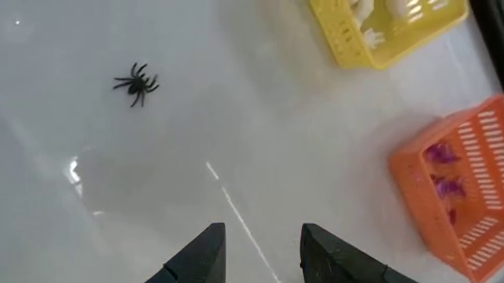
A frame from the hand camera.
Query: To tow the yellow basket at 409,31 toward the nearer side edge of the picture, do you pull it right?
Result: Yes
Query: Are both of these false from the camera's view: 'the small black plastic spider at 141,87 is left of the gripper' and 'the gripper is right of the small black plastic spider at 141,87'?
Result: No
